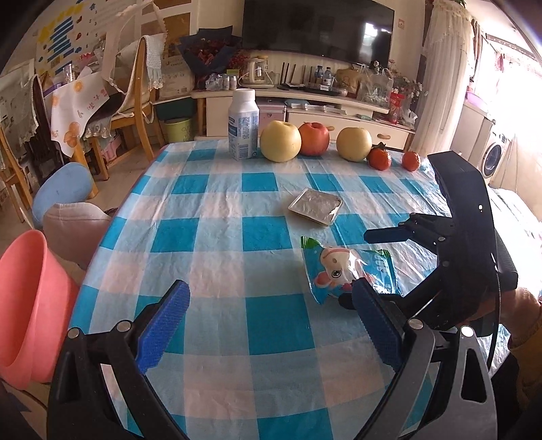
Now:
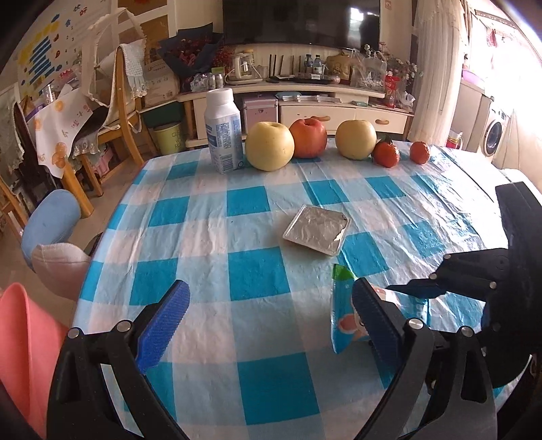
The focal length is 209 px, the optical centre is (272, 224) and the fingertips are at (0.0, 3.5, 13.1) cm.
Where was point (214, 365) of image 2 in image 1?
[226, 298]
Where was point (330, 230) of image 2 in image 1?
[326, 207]
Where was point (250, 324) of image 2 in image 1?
[259, 269]
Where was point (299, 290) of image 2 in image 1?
[300, 247]
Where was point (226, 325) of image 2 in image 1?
[238, 267]
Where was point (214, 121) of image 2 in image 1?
[238, 114]
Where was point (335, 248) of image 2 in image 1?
[329, 219]
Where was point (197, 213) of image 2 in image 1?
[216, 187]
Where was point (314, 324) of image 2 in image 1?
[310, 273]
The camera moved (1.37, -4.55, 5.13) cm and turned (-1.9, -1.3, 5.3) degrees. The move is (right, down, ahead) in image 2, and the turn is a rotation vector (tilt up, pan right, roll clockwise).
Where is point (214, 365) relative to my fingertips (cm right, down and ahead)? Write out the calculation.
In image 1: (226, 298)
Lens distortion: too large to triangulate
Depth by eye ≈ 13.5 cm
Right of the camera ≈ -4.6 cm
Down from the camera ≈ 11.4 cm
From the fingertips = (right, down, depth) - fingertips = (-4.6, 11.4, 13.5) - (0.0, 3.5, 13.1) = (-4.6, 7.9, 0.4) cm
If I closed now, would that point be between the fingertips? no
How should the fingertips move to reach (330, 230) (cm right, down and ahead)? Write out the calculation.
In image 1: (326, 207)
Lens distortion: small
With the camera's turn undone = (326, 207) rotated by (1.9, 1.3, -5.3) degrees = (329, 195)
Parallax in y = 195 - 230 = -35 px
Pixels from centre = 195 - 224 = -29 px
Depth = (focal length * move down - pixels from centre * move ahead) / parallax = (209 * (-4.55) - (-29) * 5.13) / (-35) = (-950.95 - (-148.77)) / (-35) = -802.18 / (-35) = 22.9 cm
Right of the camera ≈ 6.5 cm
Down from the camera ≈ 0.8 cm
From the fingertips = (right, down, depth) - fingertips = (6.5, 0.8, 22.9) - (0.0, 3.5, 13.1) = (6.5, -2.7, 9.8) cm
If I closed now, would that point be between the fingertips? no
